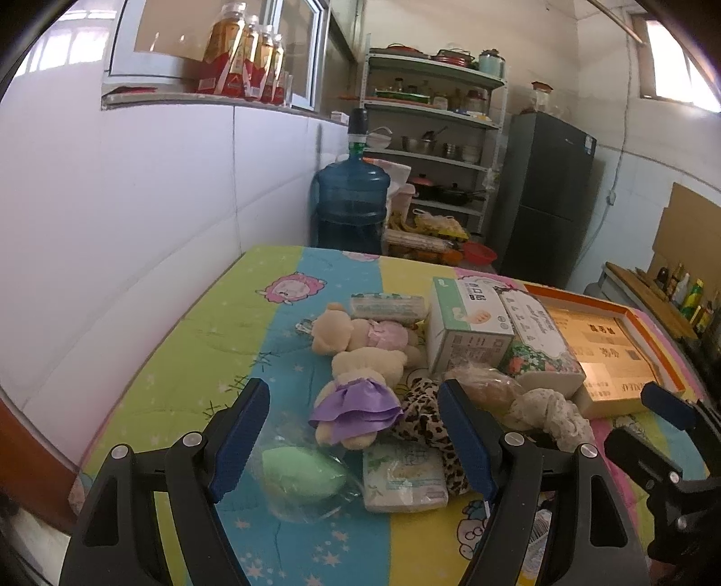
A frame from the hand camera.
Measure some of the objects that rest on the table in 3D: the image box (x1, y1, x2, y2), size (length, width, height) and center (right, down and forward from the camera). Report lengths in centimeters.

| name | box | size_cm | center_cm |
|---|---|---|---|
| green item in plastic bag | [262, 446, 347, 502] | [4.9, 2.8, 3.9] | [-3.4, 11.5, 14.2] |
| teddy bear | [309, 347, 407, 450] | [9.1, 5.5, 5.4] | [0.0, 7.8, 19.1] |

